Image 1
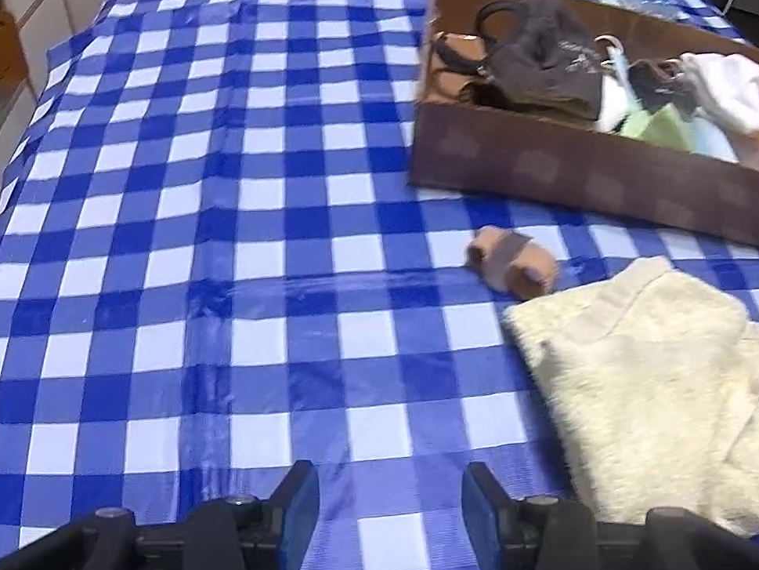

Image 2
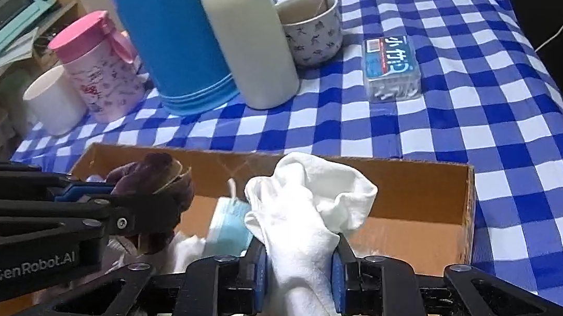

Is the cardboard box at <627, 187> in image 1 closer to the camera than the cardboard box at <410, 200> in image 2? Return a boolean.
False
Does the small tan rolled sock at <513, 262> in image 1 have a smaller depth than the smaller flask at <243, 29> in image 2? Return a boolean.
True
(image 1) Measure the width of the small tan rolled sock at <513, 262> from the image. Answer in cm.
3.5 centimeters
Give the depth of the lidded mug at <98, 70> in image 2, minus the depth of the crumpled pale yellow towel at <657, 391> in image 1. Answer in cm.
21.3 centimeters
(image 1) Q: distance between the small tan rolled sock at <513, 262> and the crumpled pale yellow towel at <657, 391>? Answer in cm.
10.6 centimeters
